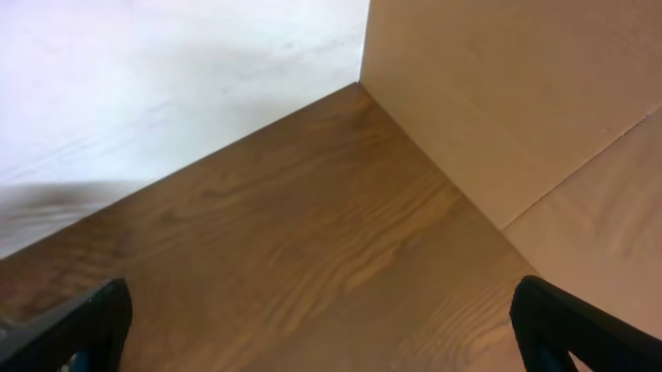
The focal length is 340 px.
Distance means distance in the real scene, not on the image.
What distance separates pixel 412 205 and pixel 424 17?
0.302m

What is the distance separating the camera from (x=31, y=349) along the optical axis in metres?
0.059

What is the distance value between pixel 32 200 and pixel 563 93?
731 millimetres

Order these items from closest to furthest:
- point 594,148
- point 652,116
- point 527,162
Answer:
point 652,116
point 594,148
point 527,162

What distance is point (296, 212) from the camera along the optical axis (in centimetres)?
58.8

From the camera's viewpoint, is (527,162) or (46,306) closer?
(527,162)

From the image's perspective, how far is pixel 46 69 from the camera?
0.377m

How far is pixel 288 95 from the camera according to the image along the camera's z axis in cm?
64.5

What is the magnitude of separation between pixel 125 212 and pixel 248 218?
21.9 centimetres

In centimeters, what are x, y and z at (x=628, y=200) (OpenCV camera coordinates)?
(33.7, 1.8, 37.2)

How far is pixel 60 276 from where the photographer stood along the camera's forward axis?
534 mm

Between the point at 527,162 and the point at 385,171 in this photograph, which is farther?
the point at 385,171

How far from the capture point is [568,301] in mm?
75

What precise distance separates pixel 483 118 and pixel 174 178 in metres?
0.535

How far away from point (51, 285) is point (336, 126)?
1.823 feet

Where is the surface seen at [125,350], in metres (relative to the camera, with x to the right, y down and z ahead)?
(-0.295, 0.242, 0.483)

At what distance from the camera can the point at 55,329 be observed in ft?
0.214

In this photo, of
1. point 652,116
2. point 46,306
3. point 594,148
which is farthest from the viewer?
point 46,306

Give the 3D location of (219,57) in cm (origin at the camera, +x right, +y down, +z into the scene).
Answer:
(-16.0, -18.9, 49.4)

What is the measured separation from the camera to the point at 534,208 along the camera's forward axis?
0.488m

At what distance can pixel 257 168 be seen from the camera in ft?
2.067

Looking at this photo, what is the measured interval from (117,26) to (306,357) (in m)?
0.492

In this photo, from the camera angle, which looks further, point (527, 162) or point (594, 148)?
point (527, 162)
